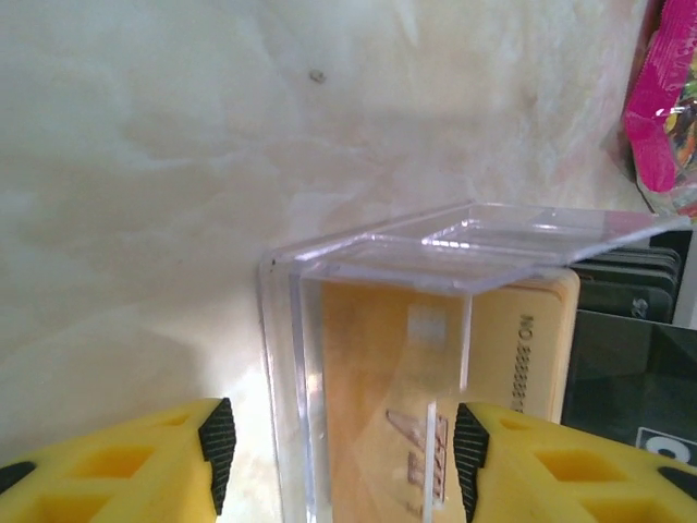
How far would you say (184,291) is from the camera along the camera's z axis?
91 millimetres

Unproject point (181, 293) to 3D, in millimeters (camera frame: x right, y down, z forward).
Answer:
(-34, 6, 91)

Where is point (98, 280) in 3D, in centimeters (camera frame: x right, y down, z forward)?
(-4.5, 0.3, 7.9)

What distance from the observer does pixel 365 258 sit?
0.108 metres

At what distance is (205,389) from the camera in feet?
0.327

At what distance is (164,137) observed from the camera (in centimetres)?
8.2

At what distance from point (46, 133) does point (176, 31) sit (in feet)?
0.099

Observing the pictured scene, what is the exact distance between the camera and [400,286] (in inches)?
3.82

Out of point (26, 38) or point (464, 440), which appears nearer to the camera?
point (26, 38)

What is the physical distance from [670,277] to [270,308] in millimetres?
97

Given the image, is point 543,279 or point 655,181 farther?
point 655,181

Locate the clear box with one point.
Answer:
(381, 245)

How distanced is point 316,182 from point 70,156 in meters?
0.055

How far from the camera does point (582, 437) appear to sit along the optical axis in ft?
0.238

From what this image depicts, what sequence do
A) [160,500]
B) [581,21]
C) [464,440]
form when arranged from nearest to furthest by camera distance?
[160,500] → [464,440] → [581,21]

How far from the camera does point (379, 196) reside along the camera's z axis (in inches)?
5.01

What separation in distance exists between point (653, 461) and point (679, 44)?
0.941 feet

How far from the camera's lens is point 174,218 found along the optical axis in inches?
3.42
